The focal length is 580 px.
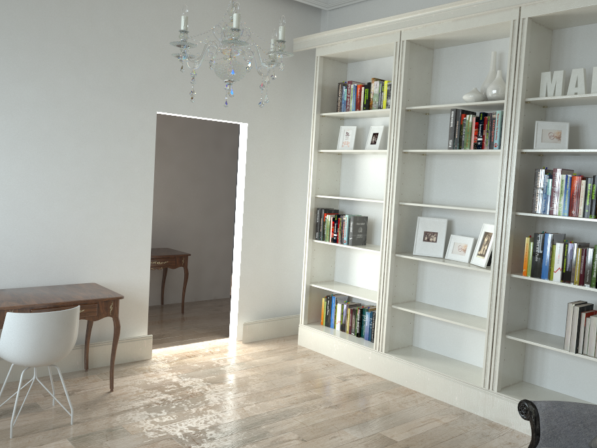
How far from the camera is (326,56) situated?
5162mm

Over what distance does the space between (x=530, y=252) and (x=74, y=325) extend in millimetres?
2864

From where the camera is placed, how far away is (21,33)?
12.9 ft

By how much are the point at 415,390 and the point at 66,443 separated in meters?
2.45

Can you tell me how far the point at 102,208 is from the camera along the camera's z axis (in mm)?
4417

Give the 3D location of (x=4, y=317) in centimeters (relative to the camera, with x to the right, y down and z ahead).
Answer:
(-177, 56, 346)

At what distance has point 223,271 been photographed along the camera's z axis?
716cm

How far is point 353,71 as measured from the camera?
536cm

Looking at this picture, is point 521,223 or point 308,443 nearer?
point 308,443

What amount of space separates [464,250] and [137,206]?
256cm

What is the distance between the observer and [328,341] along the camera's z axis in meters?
5.07

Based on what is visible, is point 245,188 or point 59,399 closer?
point 59,399

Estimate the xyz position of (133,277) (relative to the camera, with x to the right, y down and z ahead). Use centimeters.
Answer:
(-133, 43, 464)

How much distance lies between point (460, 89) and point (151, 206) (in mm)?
2619

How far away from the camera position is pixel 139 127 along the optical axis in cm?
455

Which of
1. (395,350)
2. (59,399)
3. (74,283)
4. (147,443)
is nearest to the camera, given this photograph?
(147,443)

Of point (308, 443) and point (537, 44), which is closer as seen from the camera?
point (308, 443)

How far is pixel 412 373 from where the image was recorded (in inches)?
172

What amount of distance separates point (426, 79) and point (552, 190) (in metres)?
1.48

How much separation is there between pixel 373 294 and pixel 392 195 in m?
0.95

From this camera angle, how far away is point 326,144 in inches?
210

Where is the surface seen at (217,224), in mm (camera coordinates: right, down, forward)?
(-983, 0, 7041)

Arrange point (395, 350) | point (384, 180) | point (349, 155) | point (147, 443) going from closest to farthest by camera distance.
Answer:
1. point (147, 443)
2. point (395, 350)
3. point (384, 180)
4. point (349, 155)
